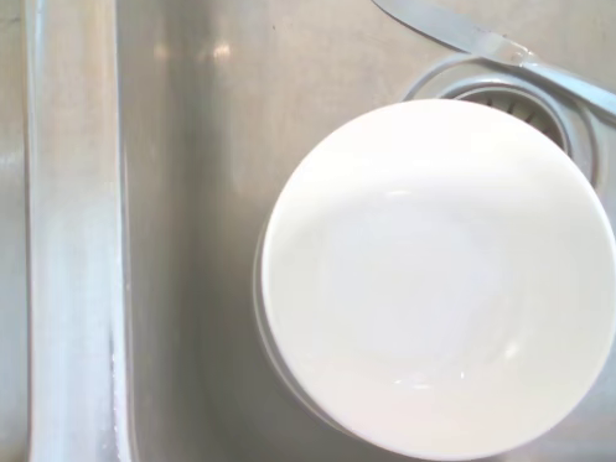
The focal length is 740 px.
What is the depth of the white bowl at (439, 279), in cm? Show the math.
Physical size ≈ 15.0 cm
Edges: (362, 439), (521, 122)
Size in pixels = √((521 − 362)² + (439 − 122)²) = 355 px
Distance = focal length × physical size ÷ size in pixels = 740 × 15.0 ÷ 355 = 31.3 cm
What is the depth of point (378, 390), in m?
0.316
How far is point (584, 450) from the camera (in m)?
0.402
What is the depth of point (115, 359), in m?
0.221
